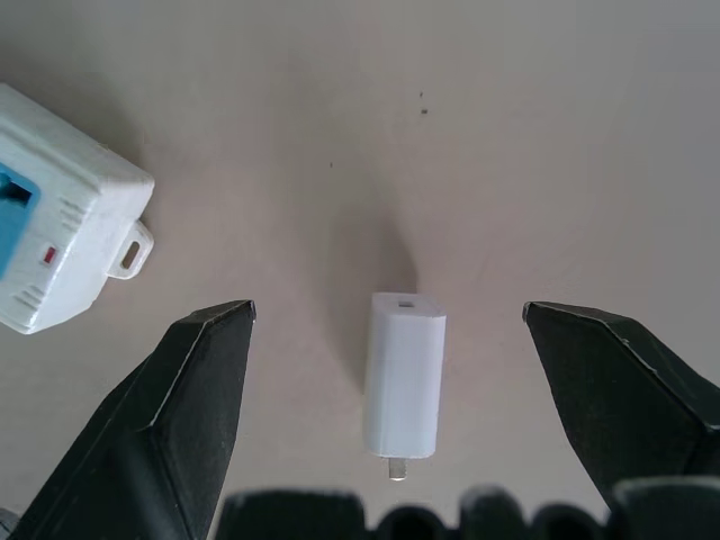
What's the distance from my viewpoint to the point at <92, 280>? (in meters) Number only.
0.146
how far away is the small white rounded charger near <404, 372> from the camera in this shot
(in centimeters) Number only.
13.7
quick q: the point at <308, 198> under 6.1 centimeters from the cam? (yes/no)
No.
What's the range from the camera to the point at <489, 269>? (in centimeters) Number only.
15.5
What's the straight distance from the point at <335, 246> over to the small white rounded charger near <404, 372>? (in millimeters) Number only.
48
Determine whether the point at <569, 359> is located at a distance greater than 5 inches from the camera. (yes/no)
No.
